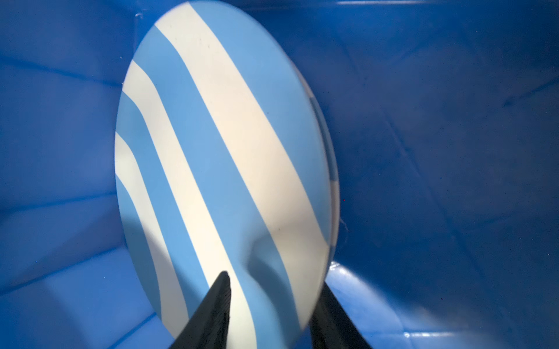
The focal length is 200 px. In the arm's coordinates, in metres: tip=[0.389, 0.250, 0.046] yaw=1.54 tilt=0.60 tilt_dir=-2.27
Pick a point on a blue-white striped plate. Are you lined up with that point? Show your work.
Blue-white striped plate: pixel (226, 163)
Where the gripper would land if lowered straight down: (266, 281)
Gap right in the image: about -0.027 m
Gap up in the image: about 0.053 m
Image right, in the arm's axes = (cos(yaw), sin(yaw)) = (cos(1.54), sin(1.54)) = (0.031, 1.000)
Image up, in the arm's axes = (-sin(yaw), cos(yaw)) = (-1.000, 0.031)
Move = gap right * image right + gap up * image up = -0.027 * (0.031, 1.000) + 0.053 * (-1.000, 0.031) = (-0.054, -0.025) m
New position = tip + move = (0.389, 0.250) + (-0.054, -0.025) = (0.335, 0.225) m
Distance to move = sqrt((-0.054)^2 + (-0.025)^2) = 0.060 m
Lined up (within 0.02 m)? 0.060 >= 0.02, so no
